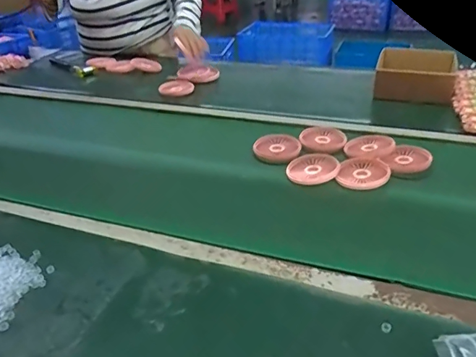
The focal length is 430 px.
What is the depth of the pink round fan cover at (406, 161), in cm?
73.1
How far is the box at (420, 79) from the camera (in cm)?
104.9
